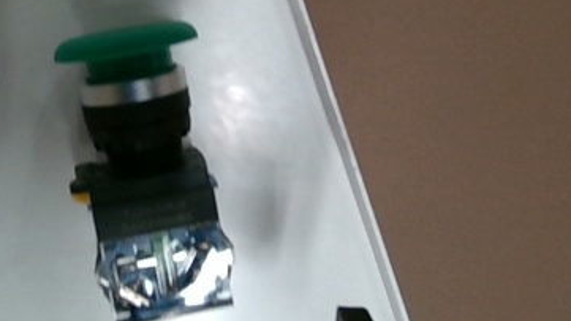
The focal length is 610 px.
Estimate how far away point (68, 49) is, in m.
0.167
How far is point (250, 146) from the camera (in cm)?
22.4
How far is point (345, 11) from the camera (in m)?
0.263
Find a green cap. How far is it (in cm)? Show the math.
Position in the image: (132, 52)
Opposite edges: (123, 29), (130, 79)
Size in the image = sqrt((130 - 123)^2 + (79 - 29)^2) = 50 px
True size: about 1.4 cm
Distance = focal length * true size / size in the image = 610 * 1.4 / 50 = 17.1 cm
